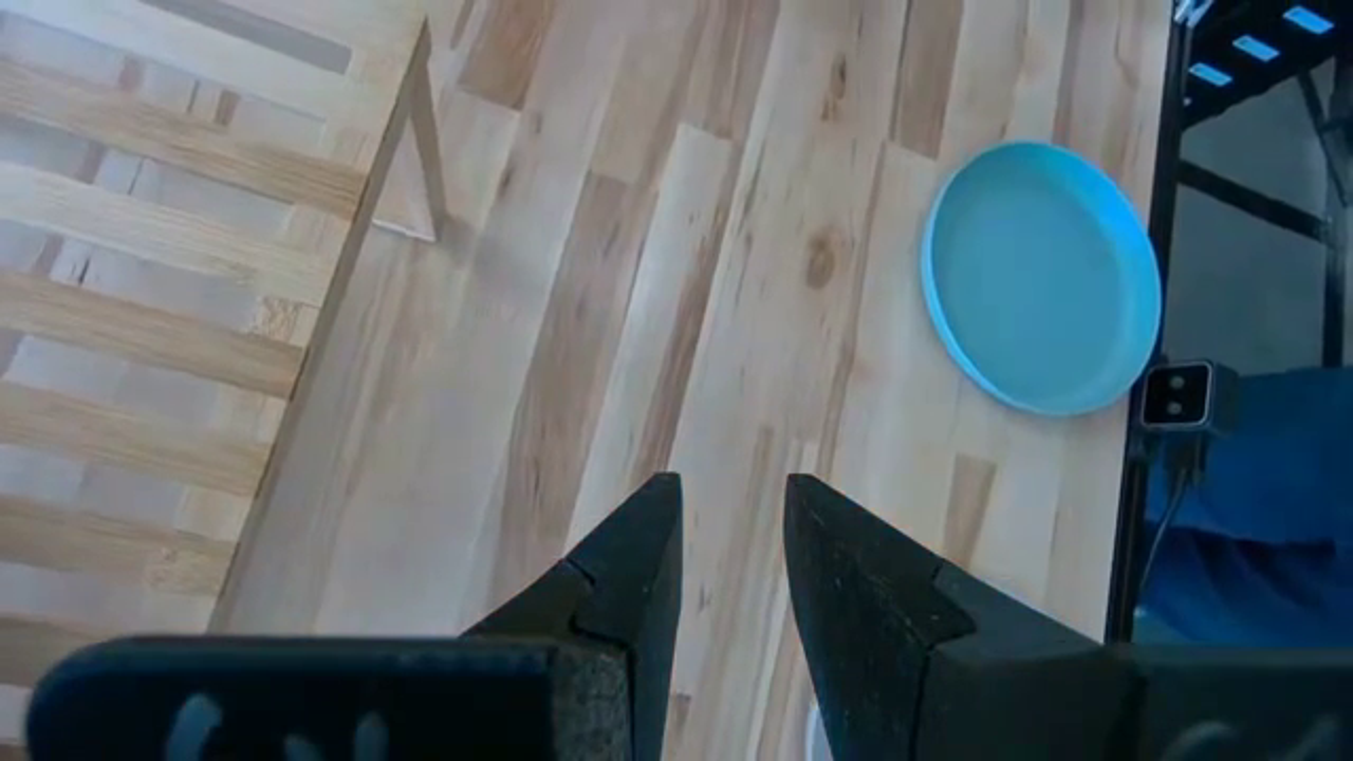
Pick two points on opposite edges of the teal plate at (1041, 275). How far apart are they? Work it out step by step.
Actual span ≈ 18.8 cm
Edge pixels: (979, 157), (1104, 407)
Apparent span = √((1104 − 979)² + (407 − 157)²) = 280 px
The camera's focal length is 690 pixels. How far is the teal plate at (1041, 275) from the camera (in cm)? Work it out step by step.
Distance = focal length × actual span ÷ apparent span = 690 × 18.8 ÷ 280 = 46.3 cm
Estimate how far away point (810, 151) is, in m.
0.438
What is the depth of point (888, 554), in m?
0.077
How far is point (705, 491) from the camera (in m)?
0.391
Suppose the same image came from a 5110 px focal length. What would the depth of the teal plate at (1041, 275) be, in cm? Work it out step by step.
Distance = focal length × actual span ÷ apparent span = 5110 × 18.8 ÷ 280 = 343.1 cm
